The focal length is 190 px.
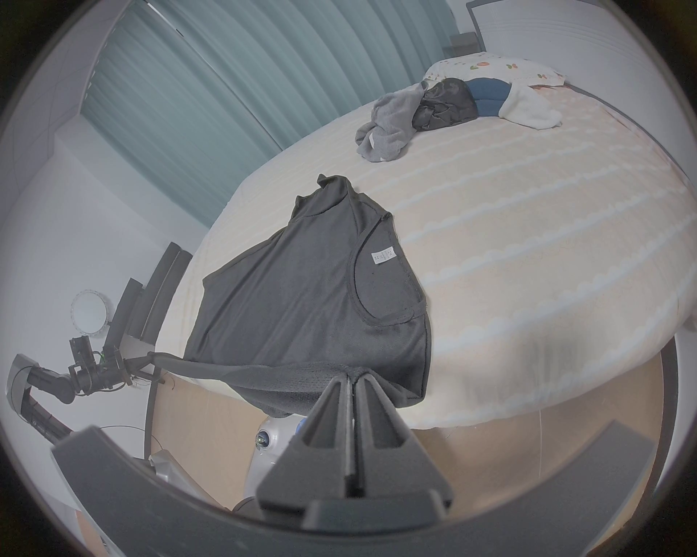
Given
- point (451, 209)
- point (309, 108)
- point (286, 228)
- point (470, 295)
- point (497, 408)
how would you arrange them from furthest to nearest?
point (309, 108) → point (286, 228) → point (451, 209) → point (470, 295) → point (497, 408)

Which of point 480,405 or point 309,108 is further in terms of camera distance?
point 309,108

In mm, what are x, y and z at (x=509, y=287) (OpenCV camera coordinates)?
(170, 9, 162)

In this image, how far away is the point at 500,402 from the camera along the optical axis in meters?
0.12

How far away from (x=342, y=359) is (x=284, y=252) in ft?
0.87

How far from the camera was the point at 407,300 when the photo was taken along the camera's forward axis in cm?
20.9

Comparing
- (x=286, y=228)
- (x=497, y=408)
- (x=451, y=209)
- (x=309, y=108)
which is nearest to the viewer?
(x=497, y=408)

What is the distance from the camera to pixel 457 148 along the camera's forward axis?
30.4cm

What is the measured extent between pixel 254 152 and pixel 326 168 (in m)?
1.46

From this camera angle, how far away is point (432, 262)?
0.22m

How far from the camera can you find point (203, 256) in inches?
30.89

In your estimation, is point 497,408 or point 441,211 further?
point 441,211

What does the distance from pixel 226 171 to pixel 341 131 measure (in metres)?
1.57

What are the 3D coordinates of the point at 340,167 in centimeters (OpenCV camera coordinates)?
(-2.4, -31.9, 49.0)

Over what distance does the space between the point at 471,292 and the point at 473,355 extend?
0.220 feet

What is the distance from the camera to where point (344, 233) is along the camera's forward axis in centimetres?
32.5

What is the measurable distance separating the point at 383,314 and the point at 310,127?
169.4 cm

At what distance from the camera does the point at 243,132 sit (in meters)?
1.26

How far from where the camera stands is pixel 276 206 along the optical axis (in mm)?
575

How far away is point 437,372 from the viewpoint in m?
0.16

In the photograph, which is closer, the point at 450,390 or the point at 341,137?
the point at 450,390

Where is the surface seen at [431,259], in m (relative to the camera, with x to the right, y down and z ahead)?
(0.105, -0.024, 0.225)

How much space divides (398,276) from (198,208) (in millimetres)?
2836
